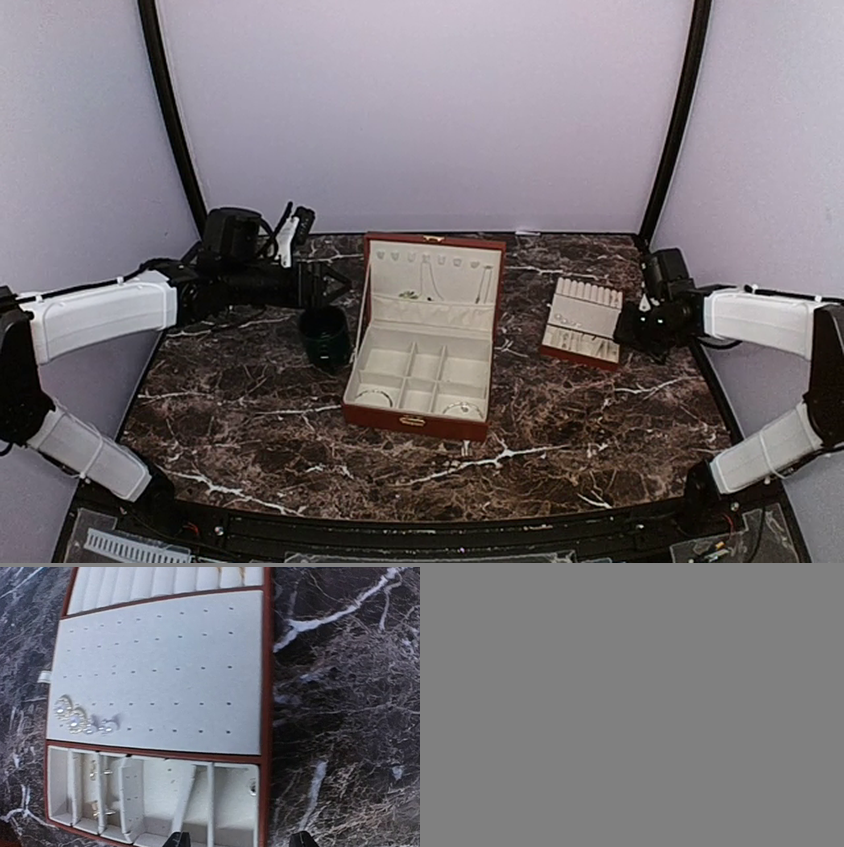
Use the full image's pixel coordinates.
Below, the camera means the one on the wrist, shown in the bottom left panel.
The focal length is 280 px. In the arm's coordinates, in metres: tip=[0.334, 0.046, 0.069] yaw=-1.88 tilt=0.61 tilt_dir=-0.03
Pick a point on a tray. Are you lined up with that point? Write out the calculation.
Tray: at (173, 669)
Going straight down, the gripper lands at: (254, 818)
Error right in the picture ≈ -0.042 m
Error up in the picture ≈ 0.077 m
Picture right, in the arm's axes = (cos(yaw), sin(yaw)) = (cos(-1.88), sin(-1.88)) = (-0.304, -0.953)
Picture up, in the arm's axes = (-sin(yaw), cos(yaw)) = (0.953, -0.304)
Move = error right * picture right + error up * picture up = -0.042 * (-0.304, -0.953) + 0.077 * (0.953, -0.304) = (0.086, 0.017) m
Goal = tip + move = (0.334, 0.046) + (0.086, 0.017) = (0.420, 0.063) m
Length of the move = sqrt(0.086^2 + 0.017^2) = 0.088 m
Lined up (within 0.02 m)? 0.088 >= 0.02, so no
